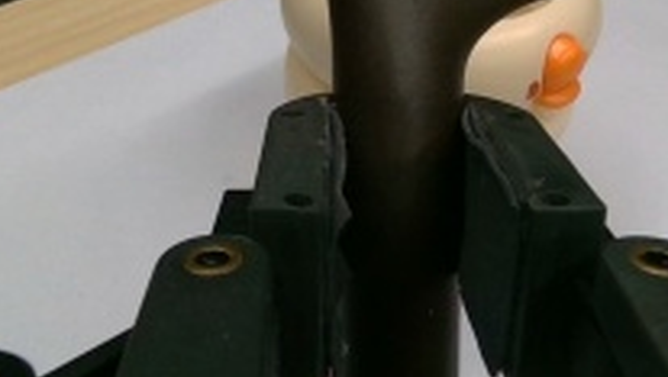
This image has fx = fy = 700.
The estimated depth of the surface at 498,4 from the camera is 10 cm.
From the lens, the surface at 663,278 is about 7 cm away.
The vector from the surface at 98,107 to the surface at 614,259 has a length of 28 cm.
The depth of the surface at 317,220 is 8 cm.
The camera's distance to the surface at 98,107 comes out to 31 cm.
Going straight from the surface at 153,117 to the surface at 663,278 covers 27 cm.
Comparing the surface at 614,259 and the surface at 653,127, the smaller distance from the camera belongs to the surface at 614,259.
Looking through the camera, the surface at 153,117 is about 31 cm away.
